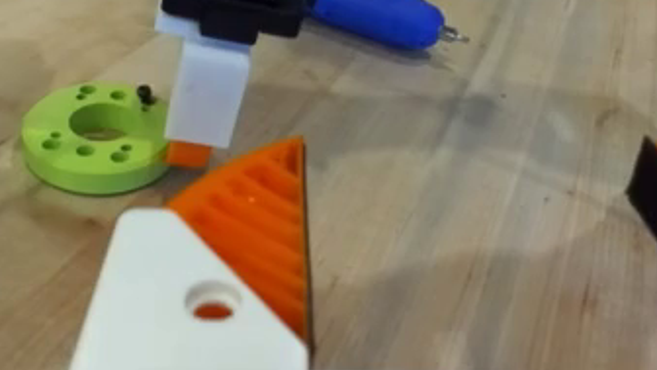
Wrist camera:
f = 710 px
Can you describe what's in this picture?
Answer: A gripper with an orange ribbed finger and a white plate is seen over a wooden surface, with a round green part with holes, a white and black piece, and a blue-handled tool nearby.
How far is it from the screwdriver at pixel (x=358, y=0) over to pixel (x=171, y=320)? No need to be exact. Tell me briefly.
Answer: Around 47 cm.
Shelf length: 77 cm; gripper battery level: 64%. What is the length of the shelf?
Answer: The shelf is 77 cm long.
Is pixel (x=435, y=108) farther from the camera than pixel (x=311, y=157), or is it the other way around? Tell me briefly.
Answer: Farther: pixel (x=435, y=108)
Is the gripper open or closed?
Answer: The gripper looks open, with a wide gap between its fingers.
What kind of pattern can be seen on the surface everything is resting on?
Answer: It has a streaky wood grain pattern.
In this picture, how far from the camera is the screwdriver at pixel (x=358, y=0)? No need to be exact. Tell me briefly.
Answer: Around 56 cm.
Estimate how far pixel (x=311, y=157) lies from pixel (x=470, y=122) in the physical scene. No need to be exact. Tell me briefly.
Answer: That's roughly 13 cm.
